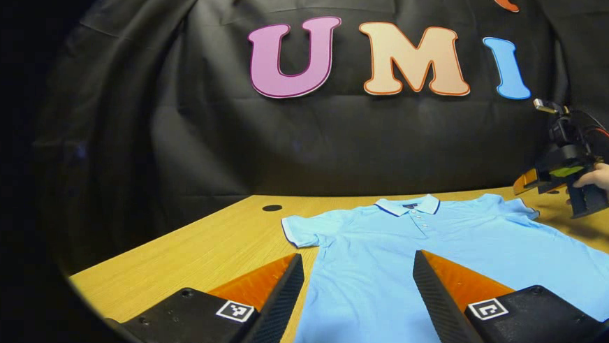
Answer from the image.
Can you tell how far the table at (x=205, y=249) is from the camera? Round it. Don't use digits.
thirteen inches
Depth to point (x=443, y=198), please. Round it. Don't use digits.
twenty inches
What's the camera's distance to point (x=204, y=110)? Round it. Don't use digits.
twenty-seven inches
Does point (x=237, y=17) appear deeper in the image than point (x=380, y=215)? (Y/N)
Y
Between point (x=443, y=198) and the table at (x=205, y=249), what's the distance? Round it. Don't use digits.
twenty-three inches
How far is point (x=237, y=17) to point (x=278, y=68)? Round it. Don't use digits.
fourteen inches
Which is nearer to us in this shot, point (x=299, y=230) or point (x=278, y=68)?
point (x=299, y=230)
